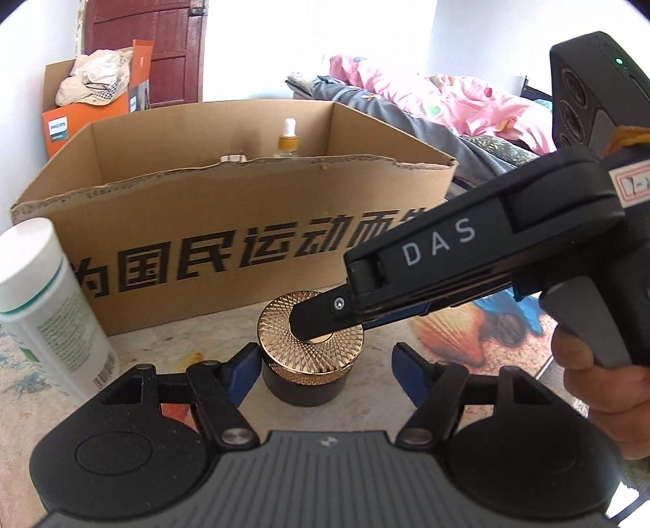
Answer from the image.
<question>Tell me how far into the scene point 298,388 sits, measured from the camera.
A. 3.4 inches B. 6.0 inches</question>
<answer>B</answer>
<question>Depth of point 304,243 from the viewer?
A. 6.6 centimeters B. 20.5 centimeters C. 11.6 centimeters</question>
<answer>B</answer>
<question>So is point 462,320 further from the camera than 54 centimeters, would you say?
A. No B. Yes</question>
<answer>A</answer>
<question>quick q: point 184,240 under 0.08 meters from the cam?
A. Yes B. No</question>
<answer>B</answer>
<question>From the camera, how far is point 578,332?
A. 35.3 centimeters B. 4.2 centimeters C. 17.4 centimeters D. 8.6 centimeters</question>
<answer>D</answer>
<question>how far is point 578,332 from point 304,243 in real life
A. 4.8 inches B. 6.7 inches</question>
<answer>B</answer>
